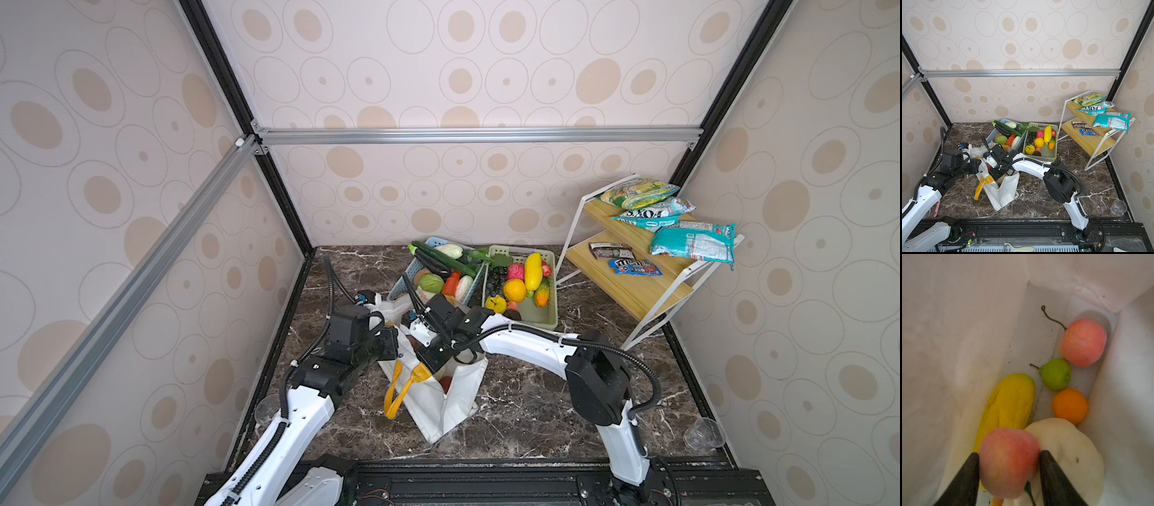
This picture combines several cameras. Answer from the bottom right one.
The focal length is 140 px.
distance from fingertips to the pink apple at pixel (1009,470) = 2 centimetres.
